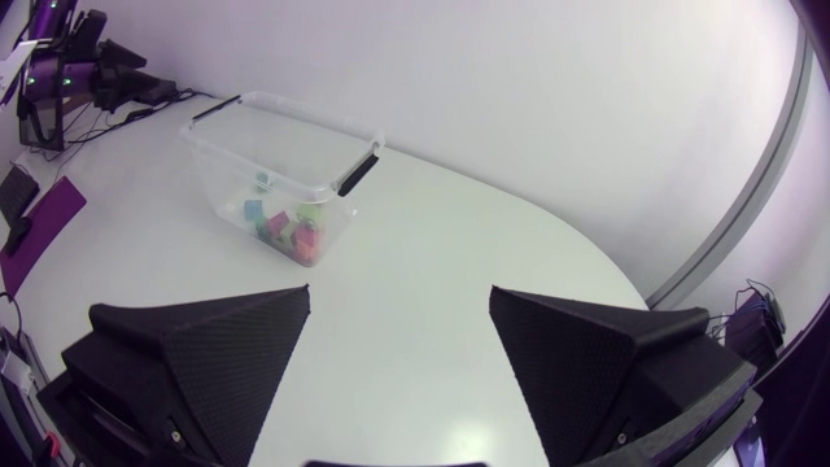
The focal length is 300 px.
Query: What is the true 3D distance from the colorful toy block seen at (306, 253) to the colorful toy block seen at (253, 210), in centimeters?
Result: about 10.3 centimetres
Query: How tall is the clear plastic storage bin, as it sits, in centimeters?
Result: about 17.9 centimetres
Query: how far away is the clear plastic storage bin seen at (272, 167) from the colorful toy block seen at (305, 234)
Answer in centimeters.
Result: about 23.1 centimetres
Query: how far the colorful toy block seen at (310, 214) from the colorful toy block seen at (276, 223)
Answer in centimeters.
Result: about 8.0 centimetres
